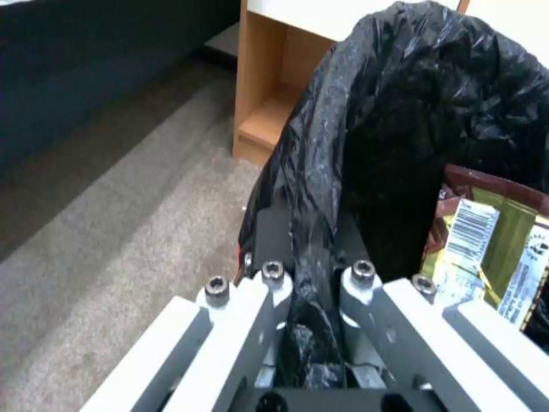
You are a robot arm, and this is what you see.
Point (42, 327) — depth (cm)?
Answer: Around 41.3 centimetres
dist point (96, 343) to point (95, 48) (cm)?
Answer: Around 31.6 centimetres
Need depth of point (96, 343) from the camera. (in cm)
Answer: Around 41.0 centimetres
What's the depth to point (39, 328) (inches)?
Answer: Around 16.2 inches
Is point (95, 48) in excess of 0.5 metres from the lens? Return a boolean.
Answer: False
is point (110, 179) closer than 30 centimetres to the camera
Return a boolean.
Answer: False
